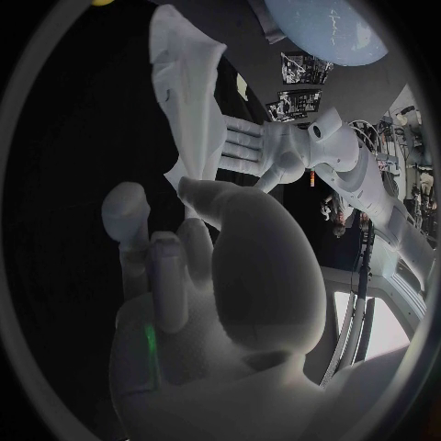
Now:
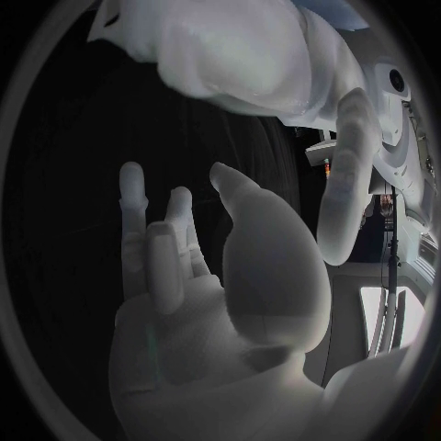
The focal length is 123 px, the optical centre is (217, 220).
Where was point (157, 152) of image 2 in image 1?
[151, 139]
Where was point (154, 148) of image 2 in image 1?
[149, 135]
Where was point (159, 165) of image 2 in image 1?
[152, 152]
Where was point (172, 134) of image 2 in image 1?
[167, 123]
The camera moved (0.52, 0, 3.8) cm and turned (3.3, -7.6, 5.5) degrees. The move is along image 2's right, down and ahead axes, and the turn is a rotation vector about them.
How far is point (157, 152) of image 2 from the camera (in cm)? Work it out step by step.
In image 1: (151, 139)
Lens distortion: too large to triangulate
Depth ≈ 41.3 cm
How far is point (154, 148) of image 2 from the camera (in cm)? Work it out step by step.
In image 1: (149, 135)
Lens distortion: too large to triangulate
Depth ≈ 40.3 cm
